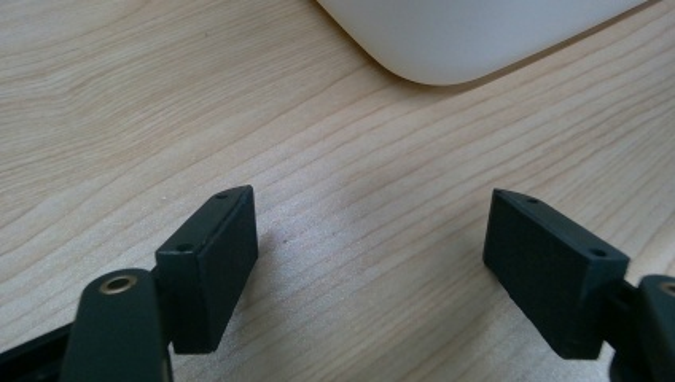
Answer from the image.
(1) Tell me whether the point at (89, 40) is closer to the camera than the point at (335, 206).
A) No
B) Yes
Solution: A
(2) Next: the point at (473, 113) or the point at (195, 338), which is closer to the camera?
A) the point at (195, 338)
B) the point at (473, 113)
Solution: A
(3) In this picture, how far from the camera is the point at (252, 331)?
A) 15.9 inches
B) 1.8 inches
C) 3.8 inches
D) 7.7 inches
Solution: C
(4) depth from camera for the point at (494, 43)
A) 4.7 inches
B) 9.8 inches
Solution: A
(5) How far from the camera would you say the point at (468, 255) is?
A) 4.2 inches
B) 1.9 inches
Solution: A
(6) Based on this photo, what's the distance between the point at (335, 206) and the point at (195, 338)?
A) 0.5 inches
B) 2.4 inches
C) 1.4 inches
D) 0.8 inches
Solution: B
